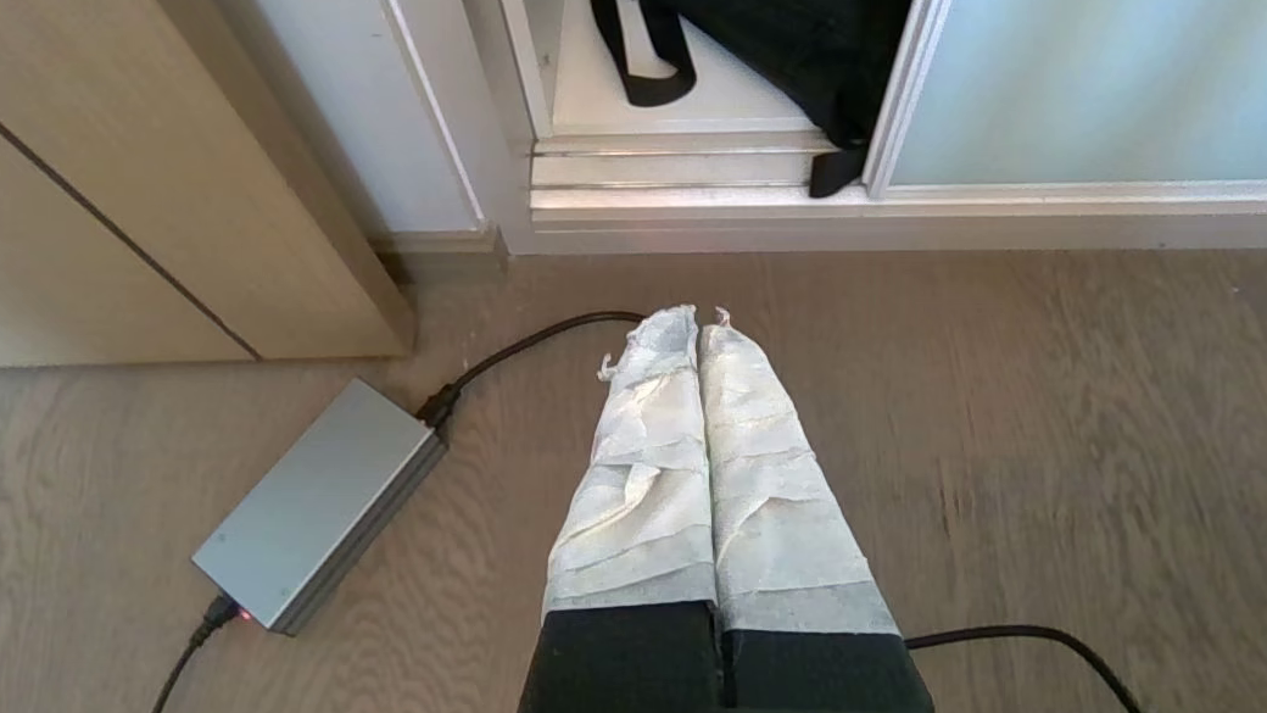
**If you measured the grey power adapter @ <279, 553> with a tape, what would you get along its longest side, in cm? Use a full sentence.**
The object referred to as the grey power adapter @ <279, 553> is roughly 21.9cm long.

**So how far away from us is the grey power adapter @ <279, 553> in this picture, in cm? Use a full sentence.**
Measured from the camera, the grey power adapter @ <279, 553> is 70.1cm away.

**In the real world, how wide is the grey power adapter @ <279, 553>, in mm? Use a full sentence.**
The grey power adapter @ <279, 553> is roughly 114mm across.

